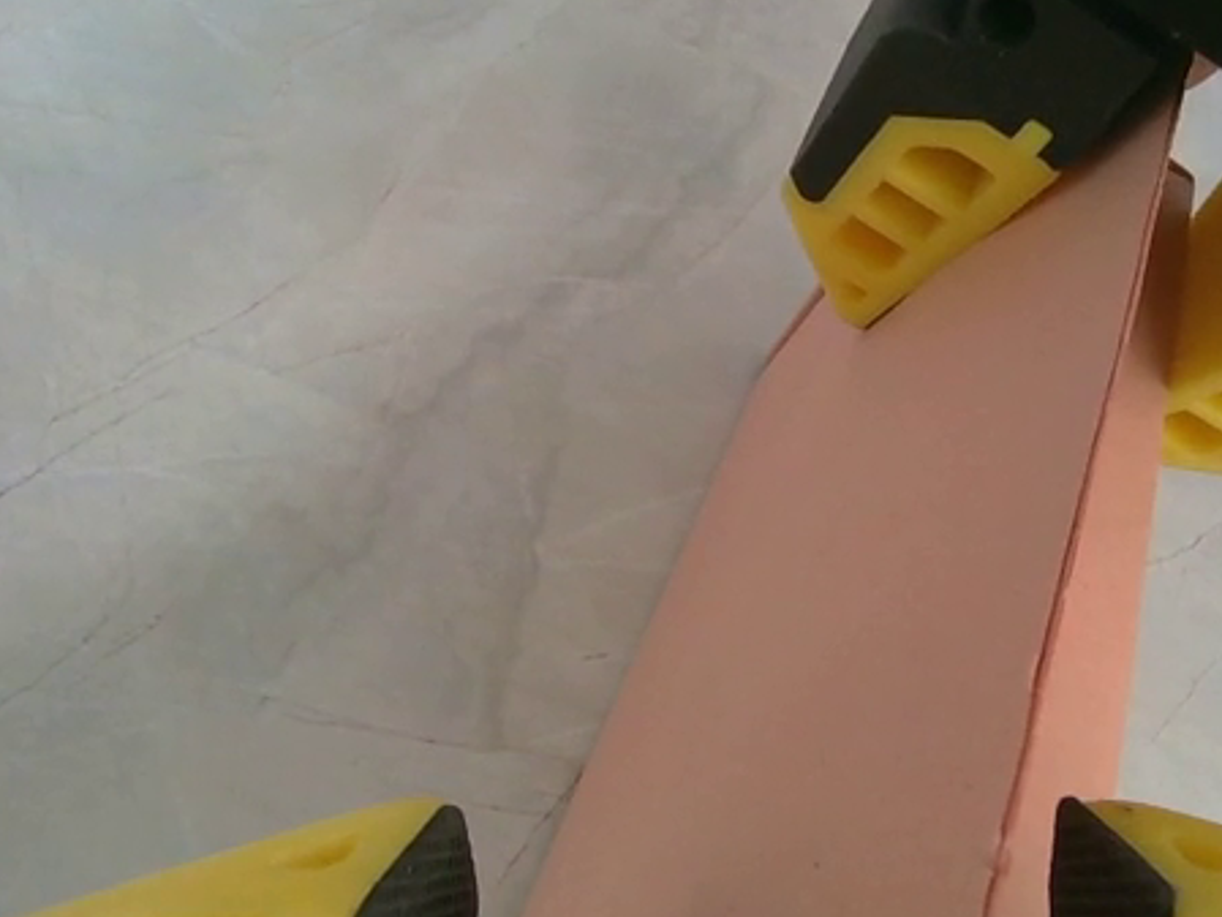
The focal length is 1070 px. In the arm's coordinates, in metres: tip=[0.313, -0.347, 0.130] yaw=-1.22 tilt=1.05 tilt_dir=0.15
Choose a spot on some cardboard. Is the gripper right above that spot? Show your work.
Cardboard: at (790, 891)
Spot straight below the gripper: (738, 872)
Offset right in the image ≈ 0.003 m
Offset up in the image ≈ -0.002 m
Image right, in the arm's axes = (cos(yaw), sin(yaw)) = (cos(-1.22), sin(-1.22)) = (0.344, -0.939)
Image up, in the arm's axes = (-sin(yaw), cos(yaw)) = (0.939, 0.344)
Move = offset right × image right + offset up × image up = 0.003 × (0.344, -0.939) + (-0.002) × (0.939, 0.344) = (-0.001, -0.004) m
Target = tip + move = (0.313, -0.347) + (-0.001, -0.004) = (0.312, -0.351) m
Length of the move = √((-0.001)² + (-0.004)²) = 0.004 m
Lined up (within 0.02 m)? 0.004 < 0.02, so yes
